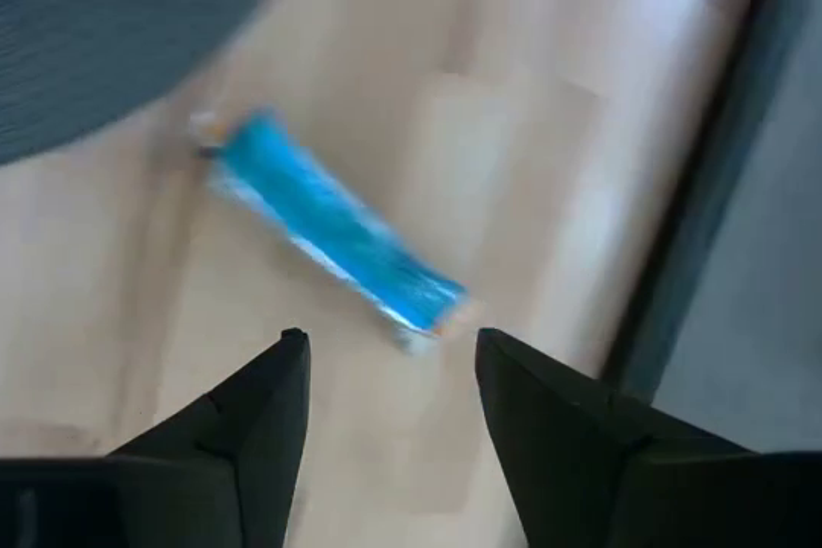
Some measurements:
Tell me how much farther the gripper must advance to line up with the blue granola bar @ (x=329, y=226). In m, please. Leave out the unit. 0.076
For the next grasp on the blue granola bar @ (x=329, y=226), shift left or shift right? left
